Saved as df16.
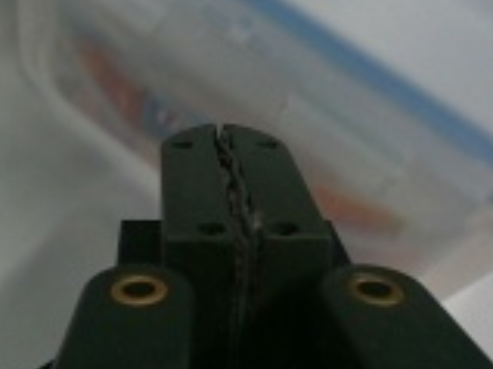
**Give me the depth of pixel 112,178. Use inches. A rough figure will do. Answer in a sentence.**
Seen from the camera, pixel 112,178 lies at a depth of 6 inches.

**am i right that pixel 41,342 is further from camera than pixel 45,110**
No

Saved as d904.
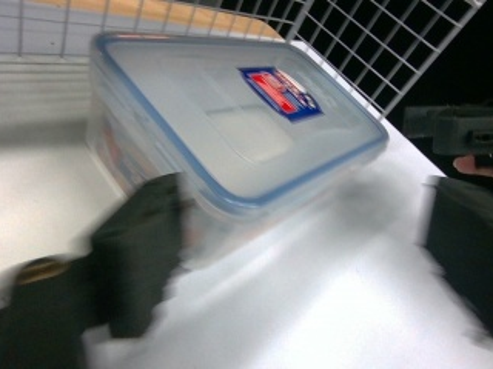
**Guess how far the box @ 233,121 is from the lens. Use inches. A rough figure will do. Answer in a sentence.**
The box @ 233,121 sits 7 inches from the camera.

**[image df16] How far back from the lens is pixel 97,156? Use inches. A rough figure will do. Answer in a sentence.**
The estimated depth of pixel 97,156 from the camera is 6 inches.

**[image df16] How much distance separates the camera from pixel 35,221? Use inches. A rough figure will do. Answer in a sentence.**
Pixel 35,221 is at a depth of 6 inches.

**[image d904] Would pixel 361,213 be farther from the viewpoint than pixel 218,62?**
Yes

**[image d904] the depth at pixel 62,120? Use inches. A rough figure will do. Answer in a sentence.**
Along the camera's viewing axis, pixel 62,120 is 8 inches out.

